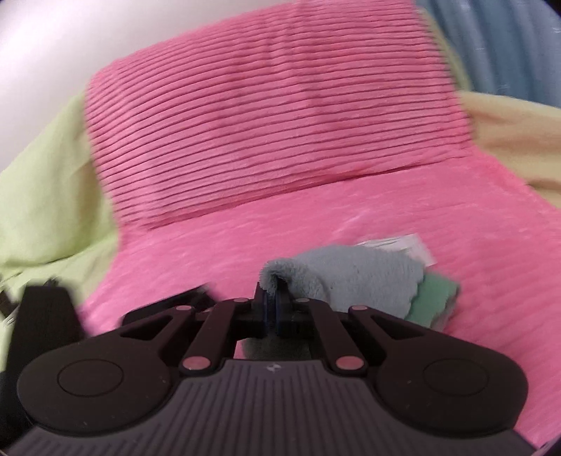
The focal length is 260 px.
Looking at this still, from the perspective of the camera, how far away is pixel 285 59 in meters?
0.433

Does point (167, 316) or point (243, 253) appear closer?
point (167, 316)

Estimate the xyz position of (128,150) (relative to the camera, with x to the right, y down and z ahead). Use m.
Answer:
(-0.275, -0.141, 0.431)

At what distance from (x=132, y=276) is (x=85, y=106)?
0.374 metres

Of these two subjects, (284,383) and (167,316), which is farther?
(167,316)

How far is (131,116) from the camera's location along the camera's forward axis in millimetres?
418

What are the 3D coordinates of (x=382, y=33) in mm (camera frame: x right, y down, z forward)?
(248, -429, 430)

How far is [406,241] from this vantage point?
262 mm

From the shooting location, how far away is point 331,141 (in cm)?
46.2

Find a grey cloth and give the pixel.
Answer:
(351, 277)

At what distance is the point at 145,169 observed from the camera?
1.457 feet

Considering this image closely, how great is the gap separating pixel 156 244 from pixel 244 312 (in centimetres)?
45.5

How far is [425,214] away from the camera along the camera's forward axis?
293mm

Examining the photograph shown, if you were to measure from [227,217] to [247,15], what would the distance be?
0.455 metres

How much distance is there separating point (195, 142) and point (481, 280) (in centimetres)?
46.6

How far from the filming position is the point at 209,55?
0.423 m

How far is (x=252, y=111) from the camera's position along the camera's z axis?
44.2cm

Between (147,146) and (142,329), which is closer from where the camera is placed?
(142,329)
